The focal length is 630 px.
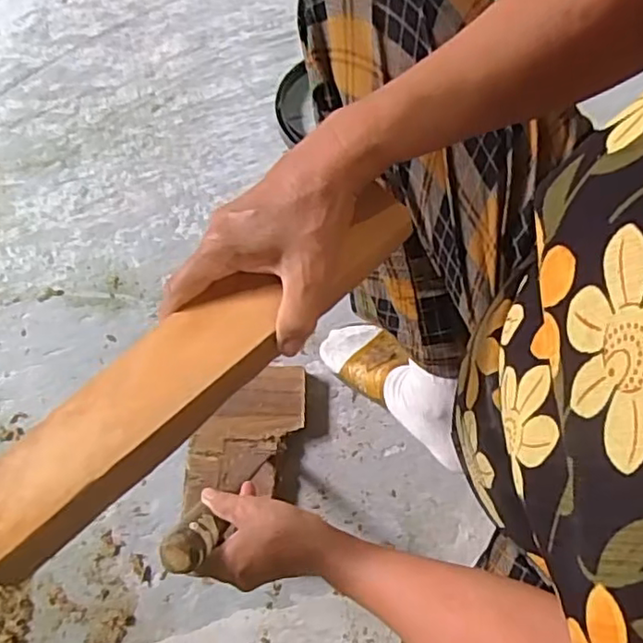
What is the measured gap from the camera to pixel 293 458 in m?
0.67

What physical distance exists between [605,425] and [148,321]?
60.4cm

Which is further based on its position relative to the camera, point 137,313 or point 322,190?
point 137,313

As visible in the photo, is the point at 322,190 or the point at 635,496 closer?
the point at 635,496

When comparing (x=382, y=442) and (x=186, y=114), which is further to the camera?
(x=186, y=114)

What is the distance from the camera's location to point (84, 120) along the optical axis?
848mm

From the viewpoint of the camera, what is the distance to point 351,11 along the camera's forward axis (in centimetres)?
45.5

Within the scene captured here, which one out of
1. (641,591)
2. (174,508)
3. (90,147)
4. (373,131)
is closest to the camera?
(641,591)

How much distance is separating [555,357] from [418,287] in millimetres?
273

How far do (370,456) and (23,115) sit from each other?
617 mm

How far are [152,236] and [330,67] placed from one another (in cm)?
38.6

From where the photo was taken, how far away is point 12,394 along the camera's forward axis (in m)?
0.71

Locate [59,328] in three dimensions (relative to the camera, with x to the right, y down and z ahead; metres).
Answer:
(-0.303, 0.011, 0.741)

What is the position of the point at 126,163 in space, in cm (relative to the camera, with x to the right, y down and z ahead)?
(-24.4, -19.4, 82.6)

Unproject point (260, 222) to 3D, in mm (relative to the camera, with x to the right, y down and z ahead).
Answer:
(-33, -52, 348)

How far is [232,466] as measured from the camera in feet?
2.14

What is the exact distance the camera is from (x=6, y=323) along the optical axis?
29.21 inches

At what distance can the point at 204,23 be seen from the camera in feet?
2.96

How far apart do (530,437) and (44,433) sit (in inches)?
10.29

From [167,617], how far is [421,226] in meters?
0.46

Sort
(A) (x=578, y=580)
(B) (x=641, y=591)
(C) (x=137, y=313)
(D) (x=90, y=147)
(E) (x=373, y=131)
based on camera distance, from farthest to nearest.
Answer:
(D) (x=90, y=147) → (C) (x=137, y=313) → (E) (x=373, y=131) → (A) (x=578, y=580) → (B) (x=641, y=591)

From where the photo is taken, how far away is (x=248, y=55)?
881 mm

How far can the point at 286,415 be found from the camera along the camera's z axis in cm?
67.8
